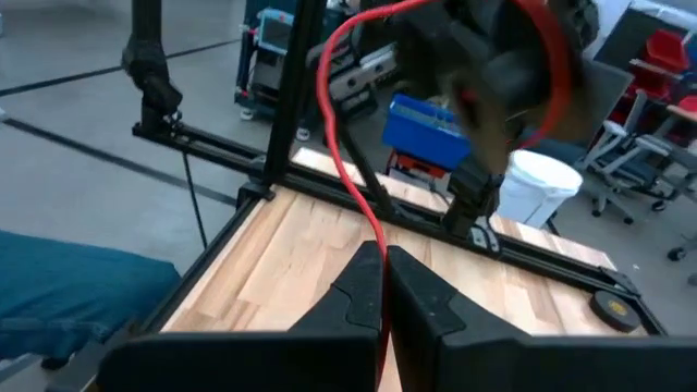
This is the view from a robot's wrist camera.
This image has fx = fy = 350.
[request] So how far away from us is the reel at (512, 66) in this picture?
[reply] Around 15 centimetres
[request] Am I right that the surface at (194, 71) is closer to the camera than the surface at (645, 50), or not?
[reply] Yep
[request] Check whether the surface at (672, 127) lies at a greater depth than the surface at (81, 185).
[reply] Yep
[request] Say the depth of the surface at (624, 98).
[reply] Around 321 centimetres
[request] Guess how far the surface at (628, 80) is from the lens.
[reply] Around 238 centimetres
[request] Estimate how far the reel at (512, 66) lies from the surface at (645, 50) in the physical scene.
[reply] Around 464 centimetres
